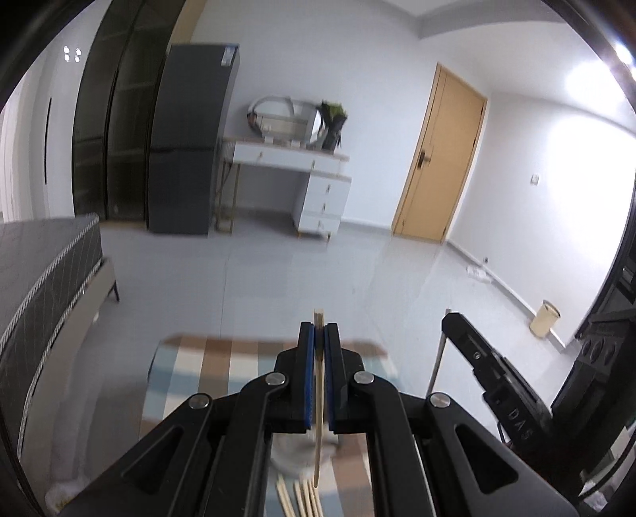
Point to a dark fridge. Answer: column 190, row 138
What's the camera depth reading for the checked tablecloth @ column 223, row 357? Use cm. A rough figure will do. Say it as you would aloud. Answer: fifty centimetres
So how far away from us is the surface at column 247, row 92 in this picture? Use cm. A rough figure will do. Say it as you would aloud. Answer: one hundred fifty-eight centimetres
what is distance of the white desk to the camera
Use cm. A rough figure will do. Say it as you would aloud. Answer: one hundred sixty-one centimetres
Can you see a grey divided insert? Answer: nope
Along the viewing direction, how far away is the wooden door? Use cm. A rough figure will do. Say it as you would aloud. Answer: two hundred thirty-five centimetres
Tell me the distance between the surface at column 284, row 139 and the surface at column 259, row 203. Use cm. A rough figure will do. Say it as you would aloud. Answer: sixty-four centimetres
